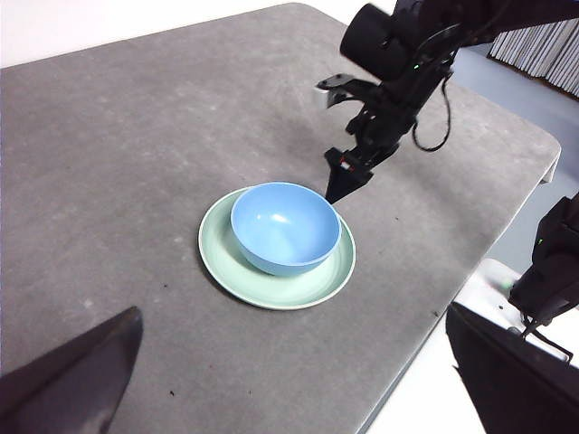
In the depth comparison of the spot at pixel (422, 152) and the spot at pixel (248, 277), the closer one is the spot at pixel (248, 277).
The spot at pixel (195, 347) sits 42.7 centimeters from the camera.
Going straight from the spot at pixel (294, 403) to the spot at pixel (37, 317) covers 27.4 centimeters.
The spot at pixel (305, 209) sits 55.2 centimeters from the camera.
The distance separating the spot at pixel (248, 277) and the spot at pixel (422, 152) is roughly 43.5 centimeters.
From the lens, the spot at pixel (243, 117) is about 72.6 centimeters away.
